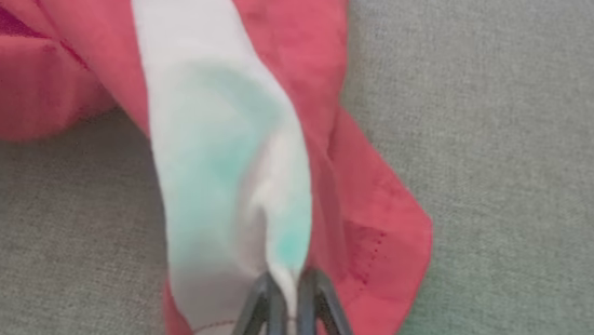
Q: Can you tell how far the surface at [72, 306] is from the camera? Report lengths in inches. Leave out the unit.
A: 5.1
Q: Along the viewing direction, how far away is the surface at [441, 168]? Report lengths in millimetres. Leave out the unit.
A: 181
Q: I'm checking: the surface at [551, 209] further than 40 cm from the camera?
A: Nope
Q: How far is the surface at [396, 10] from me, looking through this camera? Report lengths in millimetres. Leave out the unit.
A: 249
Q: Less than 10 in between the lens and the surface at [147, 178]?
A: Yep
